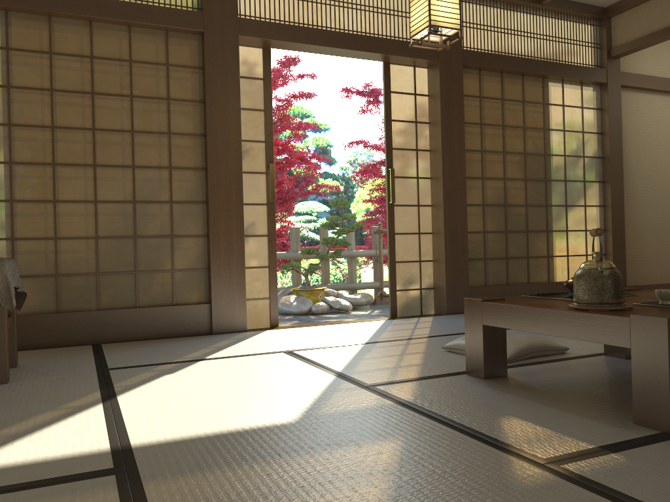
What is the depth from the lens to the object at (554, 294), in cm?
274.2
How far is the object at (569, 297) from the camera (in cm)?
267.2
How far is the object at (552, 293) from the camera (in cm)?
275.9
